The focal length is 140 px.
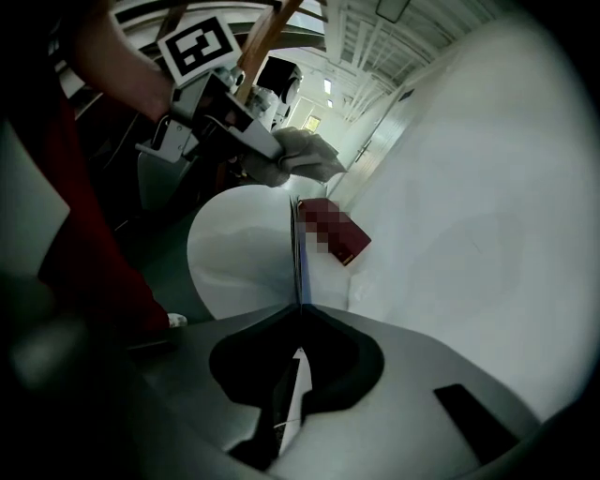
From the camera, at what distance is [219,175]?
122.8 cm

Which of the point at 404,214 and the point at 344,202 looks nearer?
the point at 404,214

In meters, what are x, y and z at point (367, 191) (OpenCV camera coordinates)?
(0.464, -0.298, 0.921)

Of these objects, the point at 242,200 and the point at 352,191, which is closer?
the point at 242,200

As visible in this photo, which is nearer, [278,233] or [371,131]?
[278,233]

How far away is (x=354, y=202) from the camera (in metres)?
1.032

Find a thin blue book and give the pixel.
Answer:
[300, 254]

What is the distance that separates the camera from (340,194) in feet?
5.143

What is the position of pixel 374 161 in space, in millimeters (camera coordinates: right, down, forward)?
(630, -620, 1060)

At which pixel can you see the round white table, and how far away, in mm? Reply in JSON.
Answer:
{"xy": [235, 263], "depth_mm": 239}

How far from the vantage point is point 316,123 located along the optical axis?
4431 mm

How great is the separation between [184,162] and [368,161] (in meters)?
1.515

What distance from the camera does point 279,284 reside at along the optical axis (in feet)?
0.811

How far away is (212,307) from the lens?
17.3 cm

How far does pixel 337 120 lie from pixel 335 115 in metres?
0.200

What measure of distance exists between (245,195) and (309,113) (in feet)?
19.396

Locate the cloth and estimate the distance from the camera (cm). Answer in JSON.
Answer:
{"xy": [305, 158], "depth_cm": 17.5}

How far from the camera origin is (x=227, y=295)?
19.5 centimetres

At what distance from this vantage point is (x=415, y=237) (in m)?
0.392

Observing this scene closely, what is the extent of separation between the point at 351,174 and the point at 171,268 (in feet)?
6.343
